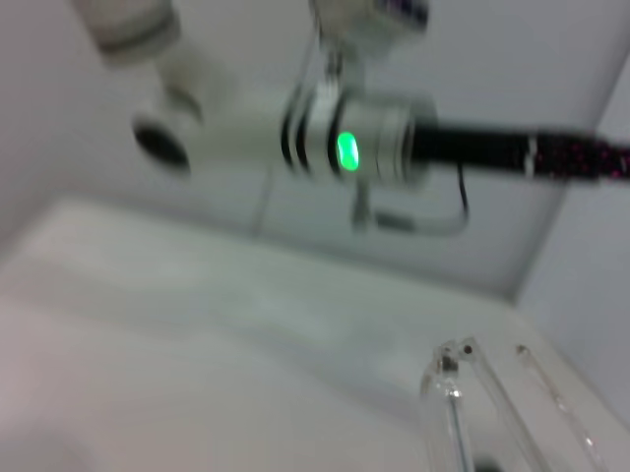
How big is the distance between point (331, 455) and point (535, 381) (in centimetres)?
29.3

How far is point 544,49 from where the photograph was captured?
684 mm

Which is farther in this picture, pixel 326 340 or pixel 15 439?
pixel 326 340

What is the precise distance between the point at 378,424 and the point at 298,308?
0.17 metres

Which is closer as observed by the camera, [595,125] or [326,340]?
[326,340]

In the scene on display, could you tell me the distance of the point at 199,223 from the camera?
72.1 centimetres

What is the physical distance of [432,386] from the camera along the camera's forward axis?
53.8 centimetres

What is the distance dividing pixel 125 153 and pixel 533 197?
1.618ft

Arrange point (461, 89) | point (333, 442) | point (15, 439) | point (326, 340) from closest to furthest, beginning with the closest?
point (15, 439), point (333, 442), point (326, 340), point (461, 89)

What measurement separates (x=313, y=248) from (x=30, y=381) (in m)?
0.41

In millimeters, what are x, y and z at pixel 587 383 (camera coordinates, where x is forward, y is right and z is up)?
(644, 284, -156)

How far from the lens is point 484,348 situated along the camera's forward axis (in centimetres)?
65.1

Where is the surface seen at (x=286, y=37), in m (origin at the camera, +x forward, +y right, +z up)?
(0.649, -0.037, 0.217)

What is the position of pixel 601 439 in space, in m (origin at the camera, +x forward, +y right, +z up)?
(0.548, 0.255, -0.183)

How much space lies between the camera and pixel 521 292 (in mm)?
786

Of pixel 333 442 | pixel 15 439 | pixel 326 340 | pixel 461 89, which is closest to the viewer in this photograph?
pixel 15 439

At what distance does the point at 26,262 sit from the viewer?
530mm

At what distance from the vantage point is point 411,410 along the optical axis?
49.6 centimetres

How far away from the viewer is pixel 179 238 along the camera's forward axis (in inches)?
26.70

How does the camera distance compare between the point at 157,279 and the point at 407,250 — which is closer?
the point at 157,279

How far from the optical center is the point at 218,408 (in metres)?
0.42

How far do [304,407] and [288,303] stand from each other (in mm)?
169

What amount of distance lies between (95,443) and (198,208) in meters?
0.39
